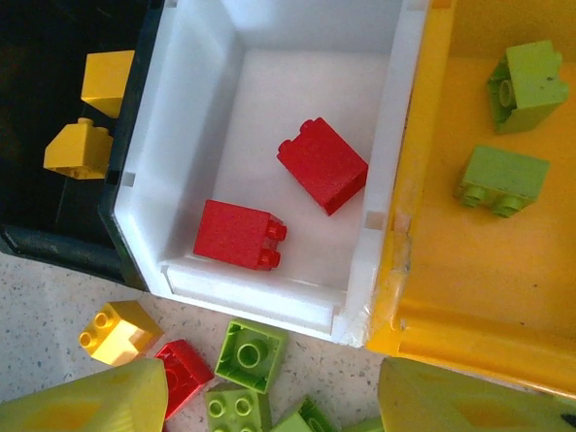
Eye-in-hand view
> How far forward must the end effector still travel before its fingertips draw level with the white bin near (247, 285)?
Around 9.2 cm forward.
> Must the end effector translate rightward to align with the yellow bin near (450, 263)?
yes
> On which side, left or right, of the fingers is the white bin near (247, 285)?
The answer is left.
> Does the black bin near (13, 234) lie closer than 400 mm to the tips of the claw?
yes
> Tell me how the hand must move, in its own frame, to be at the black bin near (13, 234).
In the end effector's frame, the offset from the fingertips to the black bin near (13, 234) is 16.4 cm left, 3.3 cm down and 14.7 cm forward.
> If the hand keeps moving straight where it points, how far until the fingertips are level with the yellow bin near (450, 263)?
Estimated 10.8 cm.
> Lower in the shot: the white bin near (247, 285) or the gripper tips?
The gripper tips are lower in the shot.
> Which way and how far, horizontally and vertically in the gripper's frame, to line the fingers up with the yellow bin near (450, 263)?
It's 9.7 cm right and 3.0 cm down in the gripper's frame.
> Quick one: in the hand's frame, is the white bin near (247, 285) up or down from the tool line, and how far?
The up/down move of the end effector in its own frame that lines it up with the white bin near (247, 285) is 3.4 cm down.
